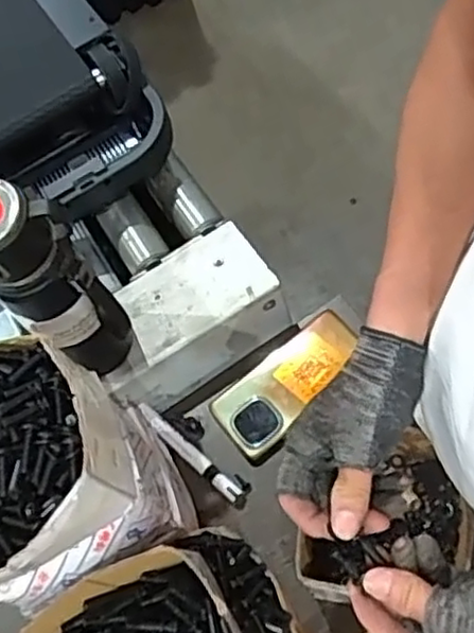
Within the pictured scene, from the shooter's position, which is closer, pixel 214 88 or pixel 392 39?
pixel 392 39

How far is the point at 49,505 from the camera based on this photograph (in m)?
0.470

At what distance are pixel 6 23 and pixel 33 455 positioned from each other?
0.892 metres

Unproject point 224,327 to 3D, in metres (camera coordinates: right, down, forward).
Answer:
(-0.013, 0.010, 0.735)

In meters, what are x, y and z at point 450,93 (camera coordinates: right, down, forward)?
(0.136, -0.142, 0.451)

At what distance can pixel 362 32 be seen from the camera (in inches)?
71.00

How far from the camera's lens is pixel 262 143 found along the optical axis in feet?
5.884

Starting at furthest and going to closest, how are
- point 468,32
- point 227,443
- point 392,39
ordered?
point 392,39 → point 227,443 → point 468,32

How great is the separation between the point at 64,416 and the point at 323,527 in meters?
0.191

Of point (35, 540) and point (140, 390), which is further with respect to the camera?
point (140, 390)

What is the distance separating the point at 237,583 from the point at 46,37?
3.137 ft

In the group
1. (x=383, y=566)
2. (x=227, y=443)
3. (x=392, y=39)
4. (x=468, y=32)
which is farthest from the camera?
(x=392, y=39)

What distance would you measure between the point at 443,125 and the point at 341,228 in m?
1.163

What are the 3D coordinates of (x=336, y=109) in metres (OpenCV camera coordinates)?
(0.248, -0.515, 1.767)

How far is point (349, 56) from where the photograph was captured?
5.890 ft

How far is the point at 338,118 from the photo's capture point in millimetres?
1755

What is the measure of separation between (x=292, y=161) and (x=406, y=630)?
4.598 ft

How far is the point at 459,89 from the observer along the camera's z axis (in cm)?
44.8

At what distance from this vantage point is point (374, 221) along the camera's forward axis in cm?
159.6

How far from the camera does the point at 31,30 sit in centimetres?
116.5

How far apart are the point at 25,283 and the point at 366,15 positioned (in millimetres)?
1541

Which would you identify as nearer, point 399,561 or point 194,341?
point 399,561

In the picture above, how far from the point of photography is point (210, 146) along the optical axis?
1835 mm
